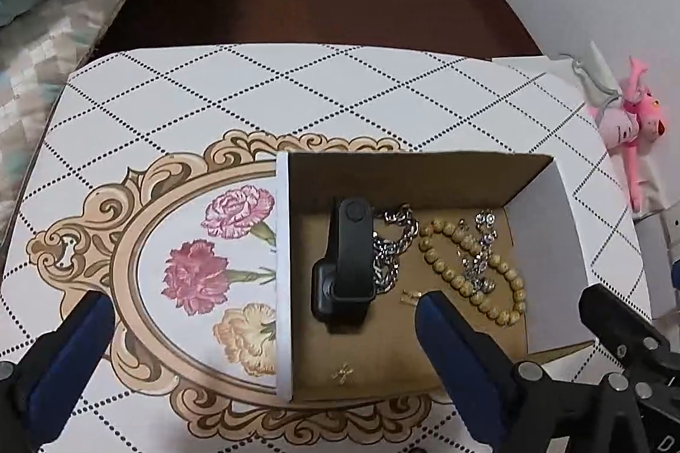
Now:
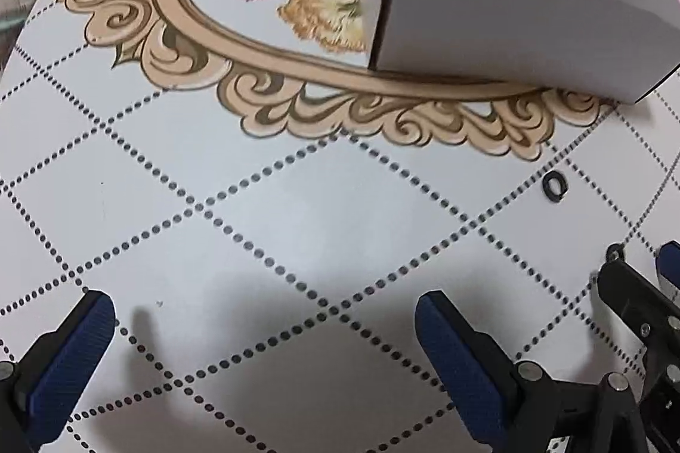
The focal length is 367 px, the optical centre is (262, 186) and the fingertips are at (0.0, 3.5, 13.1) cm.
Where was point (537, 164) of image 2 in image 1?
[404, 443]
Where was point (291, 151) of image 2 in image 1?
[221, 447]
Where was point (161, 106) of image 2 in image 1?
[131, 402]
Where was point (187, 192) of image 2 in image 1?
out of view
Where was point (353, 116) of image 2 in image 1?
[264, 425]
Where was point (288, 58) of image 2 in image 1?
[220, 379]
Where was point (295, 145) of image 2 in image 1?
[224, 444]
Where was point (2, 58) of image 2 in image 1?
out of view
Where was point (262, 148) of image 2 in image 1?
[202, 444]
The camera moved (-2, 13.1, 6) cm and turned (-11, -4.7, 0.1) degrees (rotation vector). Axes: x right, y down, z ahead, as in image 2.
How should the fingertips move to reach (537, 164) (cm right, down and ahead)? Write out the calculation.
In image 1: (404, 443)
Lens distortion: too large to triangulate
Estimated depth ≈ 12.8 cm
Right of the camera ≈ 12.1 cm
Down from the camera ≈ -1.0 cm
Offset = (right, down, depth) − fingertips = (12.1, -1.0, 12.8) − (0.0, 3.5, 13.1) = (12.1, -4.5, -0.3) cm
Between the fingers? no
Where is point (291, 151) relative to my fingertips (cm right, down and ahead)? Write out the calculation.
In image 1: (221, 447)
Lens distortion: too large to triangulate
Estimated depth ≈ 14.1 cm
Right of the camera = (x − centre x) × depth ÷ focal length = (291 − 262) × 14.1 ÷ 367 = 1.1 cm
Down from the camera = (y − centre y) × depth ÷ focal length = (151 − 186) × 14.1 ÷ 367 = -1.3 cm
Offset = (right, down, depth) − fingertips = (1.1, -1.3, 14.1) − (0.0, 3.5, 13.1) = (1.1, -4.8, 1.0) cm
Between the fingers? no
